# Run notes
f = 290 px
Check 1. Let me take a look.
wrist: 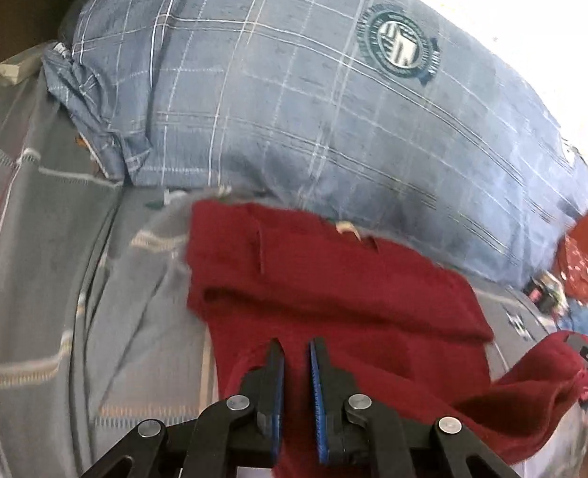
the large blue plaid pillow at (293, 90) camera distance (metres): 0.42
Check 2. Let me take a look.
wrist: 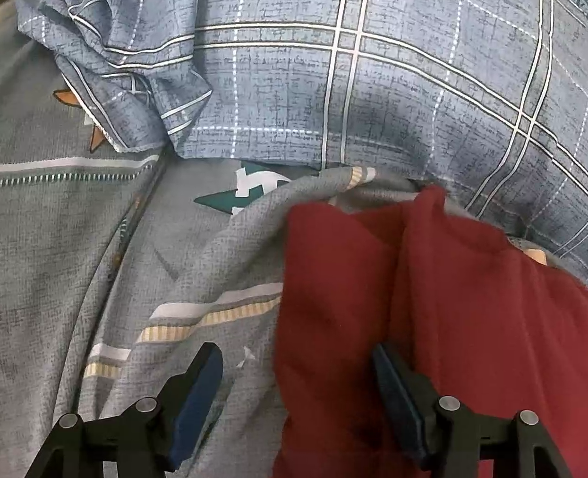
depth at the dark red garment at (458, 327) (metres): 0.12
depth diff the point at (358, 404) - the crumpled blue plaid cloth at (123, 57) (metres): -0.09
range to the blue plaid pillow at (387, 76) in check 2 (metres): 0.22
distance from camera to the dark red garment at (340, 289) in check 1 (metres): 0.29
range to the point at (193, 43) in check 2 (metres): 0.21
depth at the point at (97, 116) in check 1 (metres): 0.38
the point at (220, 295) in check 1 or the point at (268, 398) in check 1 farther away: point at (220, 295) in check 1
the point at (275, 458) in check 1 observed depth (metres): 0.06
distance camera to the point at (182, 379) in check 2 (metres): 0.09
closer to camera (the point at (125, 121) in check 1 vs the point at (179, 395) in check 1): point at (179, 395) in check 1
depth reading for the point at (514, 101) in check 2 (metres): 0.20
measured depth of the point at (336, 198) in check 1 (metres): 0.55
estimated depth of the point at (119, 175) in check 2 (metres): 0.21
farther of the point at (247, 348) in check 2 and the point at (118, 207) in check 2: point at (118, 207) in check 2
